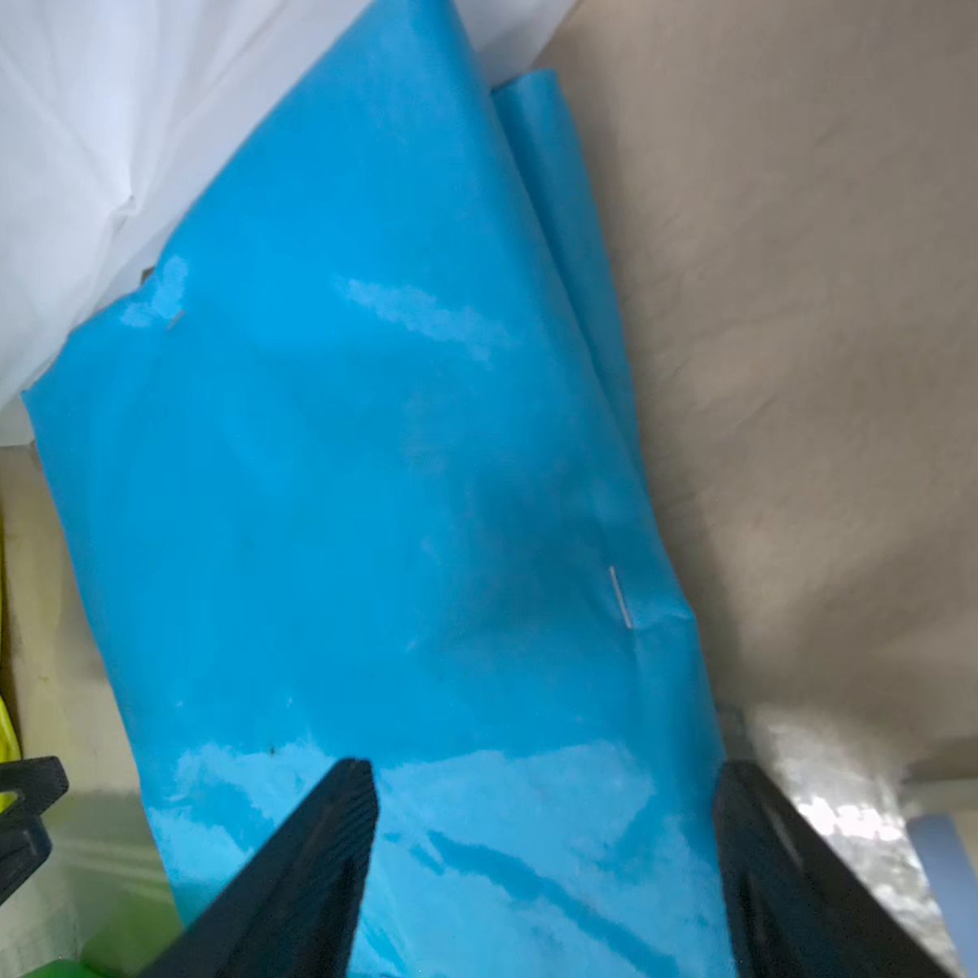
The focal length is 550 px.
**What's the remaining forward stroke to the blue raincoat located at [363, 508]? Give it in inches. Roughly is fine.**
roughly 2 inches

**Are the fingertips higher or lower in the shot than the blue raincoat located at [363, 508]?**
lower

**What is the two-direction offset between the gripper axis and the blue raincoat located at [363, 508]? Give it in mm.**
left by 42 millimetres; up by 27 millimetres

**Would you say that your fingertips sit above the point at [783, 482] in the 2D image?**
no

